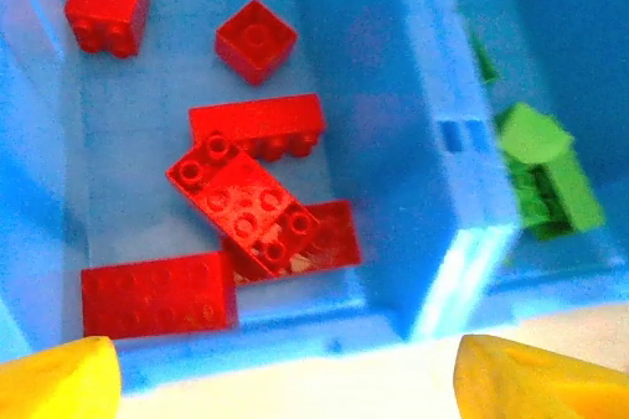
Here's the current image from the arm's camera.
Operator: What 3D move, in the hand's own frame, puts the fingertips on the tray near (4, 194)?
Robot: 79 mm left, 9 mm up and 52 mm forward
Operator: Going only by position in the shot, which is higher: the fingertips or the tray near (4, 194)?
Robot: the tray near (4, 194)
